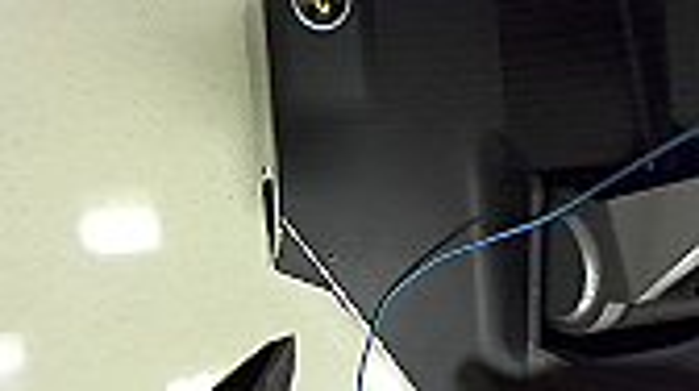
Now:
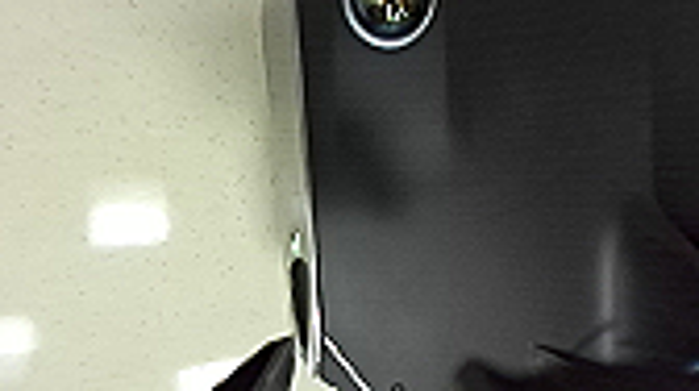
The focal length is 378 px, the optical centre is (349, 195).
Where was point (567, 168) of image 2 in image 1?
[446, 111]
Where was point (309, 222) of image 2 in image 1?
[272, 147]
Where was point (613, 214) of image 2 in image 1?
[479, 142]
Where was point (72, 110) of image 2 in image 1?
[95, 96]
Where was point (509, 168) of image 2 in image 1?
[406, 111]
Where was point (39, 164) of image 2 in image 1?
[67, 140]
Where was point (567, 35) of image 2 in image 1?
[443, 23]
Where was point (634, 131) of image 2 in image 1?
[491, 86]
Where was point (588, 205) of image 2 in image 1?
[461, 136]
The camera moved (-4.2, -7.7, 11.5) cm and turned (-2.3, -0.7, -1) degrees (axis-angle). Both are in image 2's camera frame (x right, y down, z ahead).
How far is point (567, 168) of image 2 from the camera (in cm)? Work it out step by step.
Same point in image 1: (446, 111)
Lens distortion: small
Without the rotation = (446, 111) rotated by (2.3, 0.7, 1) degrees = (454, 96)
Disparity in x = 454 - 567 = -113 px
Pixels from centre = 454 - 349 = 105 px
Depth = (focal length * move right - pixels from centre * move ahead) / disparity = (378 * (-4.2) - 105 * 11.5) / (-113) = (-1587.6 - 1207.5) / (-113) = -2795.1 / (-113) = 24.7 cm
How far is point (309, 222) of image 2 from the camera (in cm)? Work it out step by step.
Same point in image 1: (272, 147)
Lens distortion: small
Without the rotation = (272, 147) rotated by (2.3, 0.7, 1) degrees = (277, 130)
Disparity in y = 130 - 222 = -92 px
Pixels from centre = 130 - 195 = -65 px
Depth = (focal length * move down - pixels from centre * move ahead) / disparity = (378 * (-7.7) - (-65) * 11.5) / (-92) = (-2910.6 - (-747.5)) / (-92) = -2163.1 / (-92) = 23.5 cm
